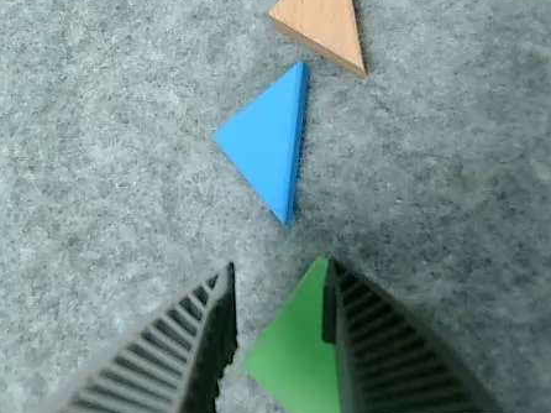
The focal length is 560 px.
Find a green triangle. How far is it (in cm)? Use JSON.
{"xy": [290, 361], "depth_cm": 14.0}
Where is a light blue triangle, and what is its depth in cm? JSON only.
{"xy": [261, 139], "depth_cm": 16.2}
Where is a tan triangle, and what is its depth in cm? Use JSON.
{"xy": [315, 14], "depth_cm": 16.3}
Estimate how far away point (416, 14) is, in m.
0.162
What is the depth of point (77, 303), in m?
0.176
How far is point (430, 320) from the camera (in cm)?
14.2
